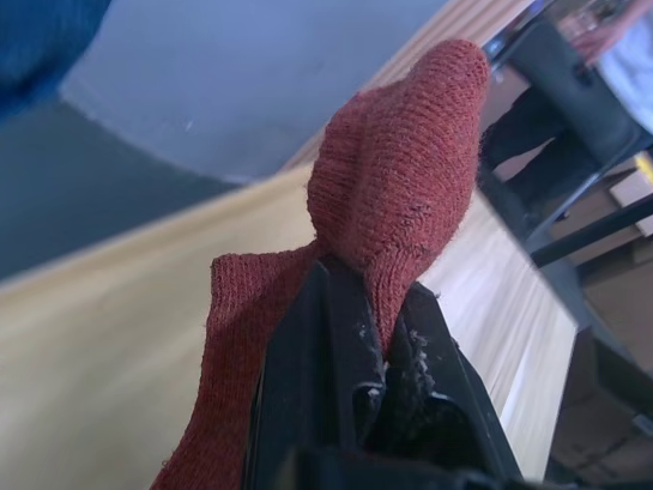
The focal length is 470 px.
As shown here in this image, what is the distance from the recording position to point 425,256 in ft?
0.258

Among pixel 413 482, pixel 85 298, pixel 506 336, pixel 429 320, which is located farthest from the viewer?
pixel 506 336

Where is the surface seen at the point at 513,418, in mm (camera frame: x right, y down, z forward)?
(137, 128, 345)

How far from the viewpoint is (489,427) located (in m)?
0.062

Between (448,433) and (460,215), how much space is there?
0.038 meters

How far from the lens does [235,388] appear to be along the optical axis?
3.55 inches

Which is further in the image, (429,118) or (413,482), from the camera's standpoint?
(429,118)

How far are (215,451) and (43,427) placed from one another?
0.157 meters

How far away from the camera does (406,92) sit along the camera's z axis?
85 millimetres

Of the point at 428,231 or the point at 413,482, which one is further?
the point at 428,231

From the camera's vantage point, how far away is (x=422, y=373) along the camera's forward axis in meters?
0.062

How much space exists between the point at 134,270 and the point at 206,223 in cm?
5.9

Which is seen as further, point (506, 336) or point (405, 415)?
point (506, 336)

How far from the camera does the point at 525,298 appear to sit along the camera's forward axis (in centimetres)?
44.9

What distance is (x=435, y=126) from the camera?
0.080 metres

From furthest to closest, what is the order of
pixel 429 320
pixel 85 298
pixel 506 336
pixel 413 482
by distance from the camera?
pixel 506 336
pixel 85 298
pixel 429 320
pixel 413 482

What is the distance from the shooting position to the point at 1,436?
18.7 cm

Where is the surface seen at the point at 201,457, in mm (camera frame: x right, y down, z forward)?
(-22, 38, 83)

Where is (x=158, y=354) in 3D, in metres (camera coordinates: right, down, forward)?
(-0.086, 0.056, 0.237)

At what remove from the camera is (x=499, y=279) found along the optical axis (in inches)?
17.42

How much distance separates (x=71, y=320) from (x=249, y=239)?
0.391 feet

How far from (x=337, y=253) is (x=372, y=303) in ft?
0.052
